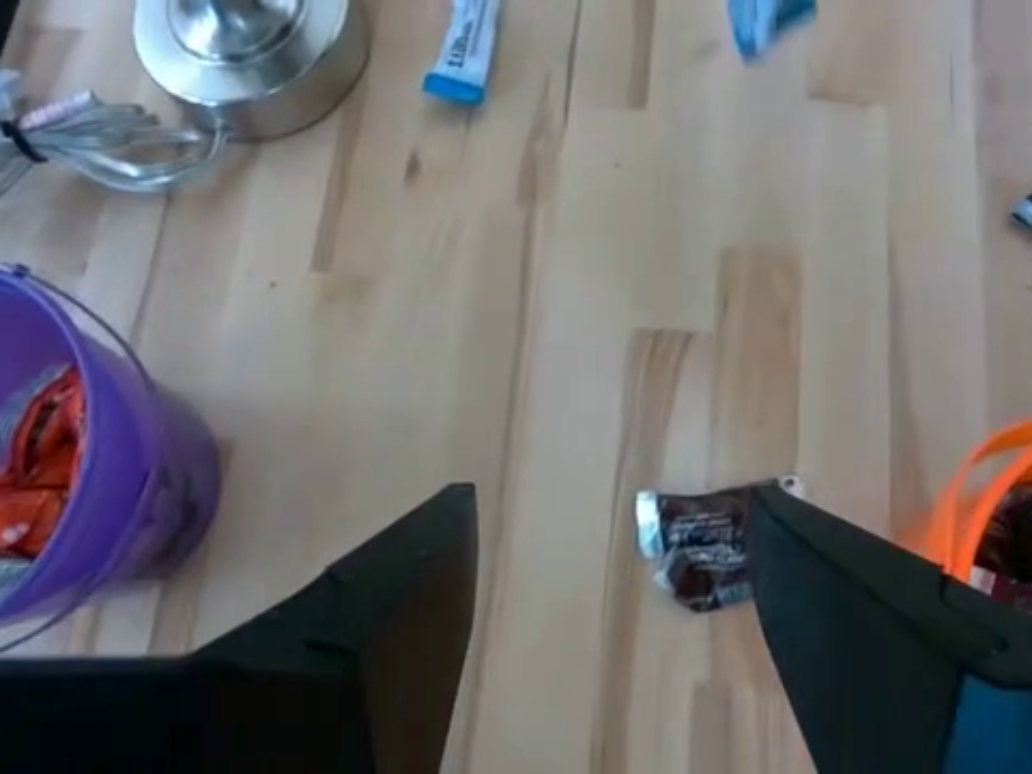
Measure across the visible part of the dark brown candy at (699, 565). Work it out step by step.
True size ≈ 5.3 cm
Endpoints: (695, 494), (702, 612)
Apparent size = √((702 − 695)² + (612 − 494)²) = 118 px
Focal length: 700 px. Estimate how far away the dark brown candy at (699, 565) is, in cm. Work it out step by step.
Depth = focal length × true size ÷ apparent size = 700 × 5.3 ÷ 118 = 31.4 cm
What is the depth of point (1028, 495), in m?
0.28
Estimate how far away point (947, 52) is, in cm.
38.3
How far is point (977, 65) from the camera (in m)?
0.38
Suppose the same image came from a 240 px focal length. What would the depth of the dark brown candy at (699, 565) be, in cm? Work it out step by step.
Depth = focal length × true size ÷ apparent size = 240 × 5.3 ÷ 118 = 10.8 cm
